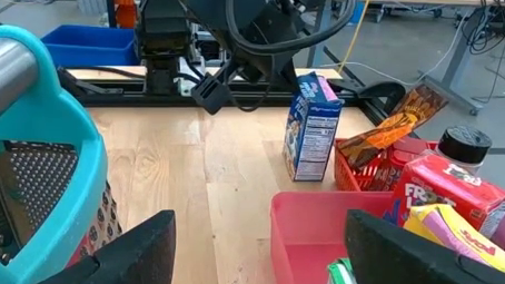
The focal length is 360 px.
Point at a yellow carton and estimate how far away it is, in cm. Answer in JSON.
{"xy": [434, 222], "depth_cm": 24.3}
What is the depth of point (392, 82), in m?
0.653
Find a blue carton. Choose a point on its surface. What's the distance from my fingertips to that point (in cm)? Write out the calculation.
Where the fingertips would meet: at (259, 223), depth ≈ 10.9 cm
Blue carton: at (315, 110), depth ≈ 41.0 cm
Forward = object depth - fingertip depth = 41.0 - 10.9 = 30.1 cm
Right of the fingertips ≈ 9.3 cm
Down from the fingertips ≈ -7.7 cm
Straight-line distance = √(forward² + right² + down²) = √(30.1² + 9.3² + (-7.7)²) = 32.4 cm
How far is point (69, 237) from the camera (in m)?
0.142
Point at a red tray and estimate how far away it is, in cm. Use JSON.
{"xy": [307, 212], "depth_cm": 36.2}
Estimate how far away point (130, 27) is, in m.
2.546
